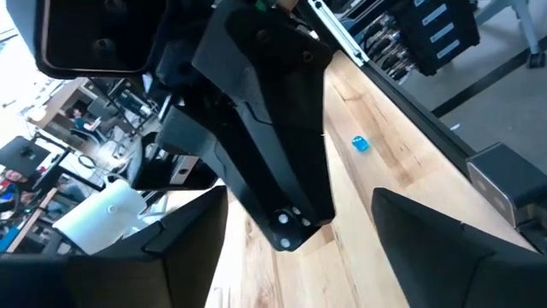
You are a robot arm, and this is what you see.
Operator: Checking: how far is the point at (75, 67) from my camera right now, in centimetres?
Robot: The depth is 11.5 centimetres.
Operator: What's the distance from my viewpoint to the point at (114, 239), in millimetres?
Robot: That's 574 millimetres.
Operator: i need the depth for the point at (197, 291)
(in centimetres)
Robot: Around 7.8 centimetres.
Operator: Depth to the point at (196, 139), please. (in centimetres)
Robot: 13.0 centimetres from the camera.
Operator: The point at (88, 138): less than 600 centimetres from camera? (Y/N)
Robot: Y
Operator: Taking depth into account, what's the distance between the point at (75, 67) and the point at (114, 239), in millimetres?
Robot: Roughly 566 millimetres.
